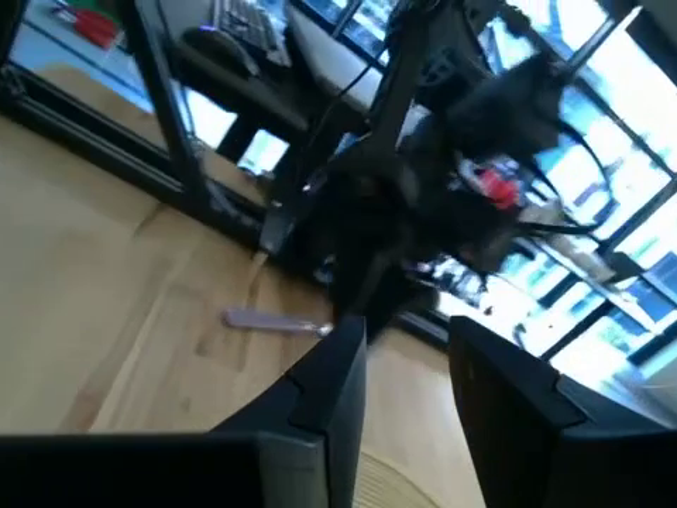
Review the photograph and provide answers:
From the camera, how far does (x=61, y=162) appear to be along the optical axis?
45.1 cm

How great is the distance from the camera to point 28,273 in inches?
13.36

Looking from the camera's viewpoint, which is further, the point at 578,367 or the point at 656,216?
the point at 656,216

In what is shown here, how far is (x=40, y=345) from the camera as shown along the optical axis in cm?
30.4

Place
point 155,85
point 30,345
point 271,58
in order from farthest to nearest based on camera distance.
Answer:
point 271,58 > point 155,85 > point 30,345

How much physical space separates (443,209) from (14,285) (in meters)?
0.303

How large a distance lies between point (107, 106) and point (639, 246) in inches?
190.79

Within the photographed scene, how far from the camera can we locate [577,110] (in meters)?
3.559

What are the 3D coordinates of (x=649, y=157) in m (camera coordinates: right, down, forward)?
(2.670, -0.830, 3.734)

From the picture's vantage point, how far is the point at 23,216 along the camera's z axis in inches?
14.79

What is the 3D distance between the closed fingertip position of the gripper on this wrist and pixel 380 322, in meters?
0.242

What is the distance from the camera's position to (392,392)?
0.491 meters

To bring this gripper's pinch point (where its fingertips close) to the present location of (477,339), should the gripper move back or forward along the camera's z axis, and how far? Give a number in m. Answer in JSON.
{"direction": "back", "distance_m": 0.021}

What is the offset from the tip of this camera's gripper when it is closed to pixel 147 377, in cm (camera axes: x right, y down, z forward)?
(-15.2, 6.8, 22.3)

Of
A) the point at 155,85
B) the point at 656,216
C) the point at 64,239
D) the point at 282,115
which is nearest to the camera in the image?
the point at 64,239

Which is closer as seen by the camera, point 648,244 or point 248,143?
point 248,143

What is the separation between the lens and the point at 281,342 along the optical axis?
44.4 centimetres

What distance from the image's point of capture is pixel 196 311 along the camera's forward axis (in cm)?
40.9

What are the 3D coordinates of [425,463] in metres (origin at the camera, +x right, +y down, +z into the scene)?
(0.084, 0.203, 0.437)

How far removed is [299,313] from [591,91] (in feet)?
12.667

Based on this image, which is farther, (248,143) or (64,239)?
(248,143)

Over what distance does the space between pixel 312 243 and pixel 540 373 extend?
1.565ft

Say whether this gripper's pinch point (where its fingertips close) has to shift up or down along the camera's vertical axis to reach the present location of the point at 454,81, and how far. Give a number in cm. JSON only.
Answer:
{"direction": "up", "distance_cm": 16.2}

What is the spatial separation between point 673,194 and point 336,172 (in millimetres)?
4743

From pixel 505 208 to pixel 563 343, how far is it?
3.245 meters

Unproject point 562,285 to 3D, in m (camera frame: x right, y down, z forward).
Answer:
(2.021, 0.287, 4.000)

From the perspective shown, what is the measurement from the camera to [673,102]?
136.90 inches
